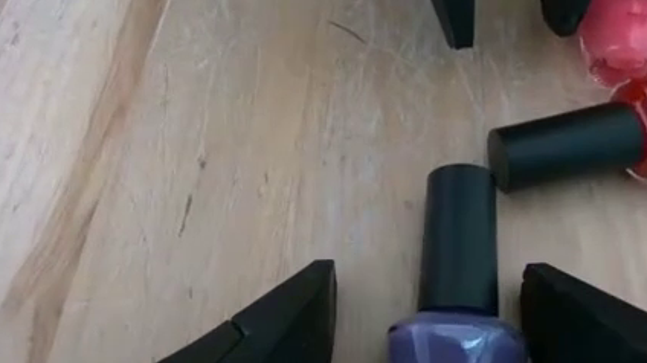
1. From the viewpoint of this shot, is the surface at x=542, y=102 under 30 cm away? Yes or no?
Yes
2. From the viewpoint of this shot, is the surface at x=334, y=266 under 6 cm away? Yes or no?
No
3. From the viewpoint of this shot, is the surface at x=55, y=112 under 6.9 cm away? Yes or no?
No
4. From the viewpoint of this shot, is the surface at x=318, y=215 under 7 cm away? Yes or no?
No
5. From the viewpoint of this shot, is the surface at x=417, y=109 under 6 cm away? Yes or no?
No
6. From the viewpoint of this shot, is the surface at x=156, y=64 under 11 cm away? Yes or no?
No
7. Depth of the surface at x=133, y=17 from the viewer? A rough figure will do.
About 15 cm
